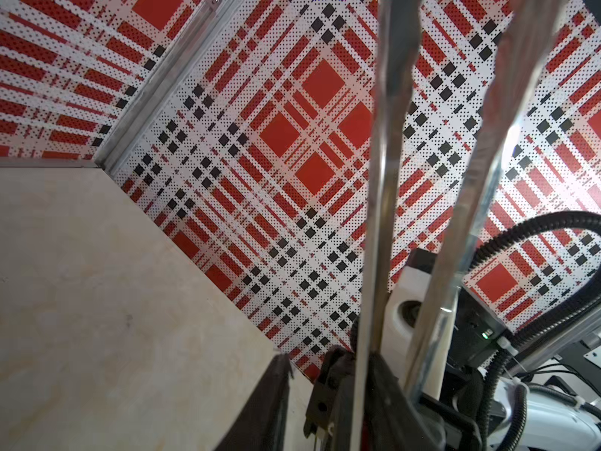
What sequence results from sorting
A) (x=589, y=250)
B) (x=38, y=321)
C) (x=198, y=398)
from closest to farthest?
1. (x=38, y=321)
2. (x=198, y=398)
3. (x=589, y=250)

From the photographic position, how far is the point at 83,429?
1.008 ft

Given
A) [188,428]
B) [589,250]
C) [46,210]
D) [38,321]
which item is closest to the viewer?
[38,321]

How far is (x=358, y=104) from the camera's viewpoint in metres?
0.541

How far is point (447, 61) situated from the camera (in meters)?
0.490

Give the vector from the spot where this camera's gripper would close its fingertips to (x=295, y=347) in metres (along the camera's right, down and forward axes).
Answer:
(-0.018, 0.254, 0.591)

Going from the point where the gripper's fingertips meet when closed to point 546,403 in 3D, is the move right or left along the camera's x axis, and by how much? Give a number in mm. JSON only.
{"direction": "right", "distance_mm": 291}

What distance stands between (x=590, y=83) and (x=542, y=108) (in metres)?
0.094

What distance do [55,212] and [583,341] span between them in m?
1.105

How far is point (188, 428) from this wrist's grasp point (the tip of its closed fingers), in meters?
0.392

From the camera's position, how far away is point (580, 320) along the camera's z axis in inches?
20.33

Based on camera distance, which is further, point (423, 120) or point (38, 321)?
point (423, 120)

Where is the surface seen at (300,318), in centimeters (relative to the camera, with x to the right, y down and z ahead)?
(0.4, 22.7, 66.7)

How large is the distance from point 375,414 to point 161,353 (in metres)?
0.441

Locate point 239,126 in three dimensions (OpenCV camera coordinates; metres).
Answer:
(-0.138, -0.214, 0.599)

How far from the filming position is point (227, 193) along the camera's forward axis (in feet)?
2.085

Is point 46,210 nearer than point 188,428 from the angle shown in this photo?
No

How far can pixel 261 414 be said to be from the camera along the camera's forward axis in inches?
2.59

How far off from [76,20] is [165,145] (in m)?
0.247

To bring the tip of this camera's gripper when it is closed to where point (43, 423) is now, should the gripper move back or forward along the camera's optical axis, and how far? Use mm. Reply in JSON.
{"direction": "forward", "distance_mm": 198}

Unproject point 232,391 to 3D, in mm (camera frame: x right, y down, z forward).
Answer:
(-116, 271, 461)

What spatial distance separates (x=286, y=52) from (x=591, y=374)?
37.70 inches

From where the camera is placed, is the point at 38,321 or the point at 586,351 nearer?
the point at 38,321

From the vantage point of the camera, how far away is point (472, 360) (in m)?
0.191

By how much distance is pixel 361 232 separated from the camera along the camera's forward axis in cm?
59.3

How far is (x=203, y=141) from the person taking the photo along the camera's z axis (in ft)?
2.037

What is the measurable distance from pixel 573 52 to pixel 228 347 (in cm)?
87.6
